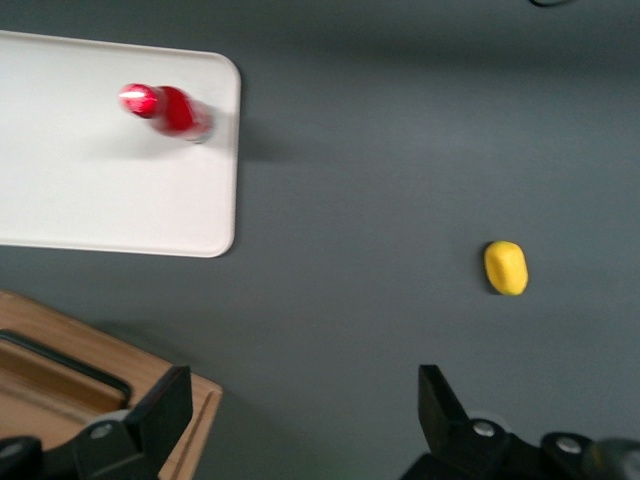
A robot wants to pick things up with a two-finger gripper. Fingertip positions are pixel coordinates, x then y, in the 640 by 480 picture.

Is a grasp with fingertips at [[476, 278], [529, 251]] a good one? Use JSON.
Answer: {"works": true}

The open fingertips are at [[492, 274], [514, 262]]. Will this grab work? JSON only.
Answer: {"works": false, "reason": "too_narrow"}

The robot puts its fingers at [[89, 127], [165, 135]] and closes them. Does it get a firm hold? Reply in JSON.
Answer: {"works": false, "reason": "slips"}

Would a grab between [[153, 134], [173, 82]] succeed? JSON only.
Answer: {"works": true}

